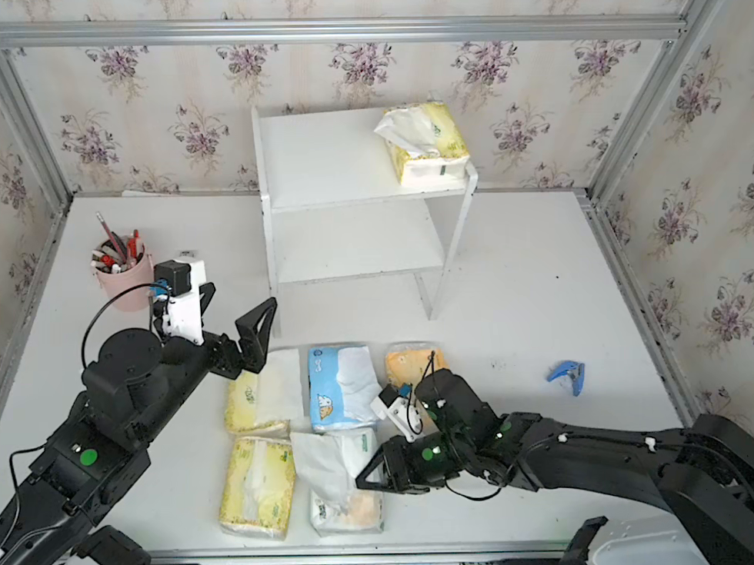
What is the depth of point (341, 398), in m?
0.862
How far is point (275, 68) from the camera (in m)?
1.047
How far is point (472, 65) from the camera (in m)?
1.056
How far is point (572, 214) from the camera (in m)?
1.211
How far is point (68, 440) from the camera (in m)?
0.521
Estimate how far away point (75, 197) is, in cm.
123.2
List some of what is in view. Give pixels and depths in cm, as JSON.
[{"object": "yellow tissue pack", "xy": [259, 486], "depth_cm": 79.0}, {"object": "yellow tissue pack", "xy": [425, 144], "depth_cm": 76.9}, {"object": "white wire shelf", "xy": [336, 209], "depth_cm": 76.2}, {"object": "red pencil", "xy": [118, 244], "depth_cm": 99.6}]
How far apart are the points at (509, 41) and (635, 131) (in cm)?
33.7
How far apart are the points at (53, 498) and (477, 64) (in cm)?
95.8
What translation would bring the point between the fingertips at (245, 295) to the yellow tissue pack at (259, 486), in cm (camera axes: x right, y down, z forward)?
0.9, 27.8, 9.6
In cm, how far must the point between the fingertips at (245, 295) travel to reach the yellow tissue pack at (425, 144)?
32.0
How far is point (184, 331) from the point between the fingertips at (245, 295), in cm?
10.6
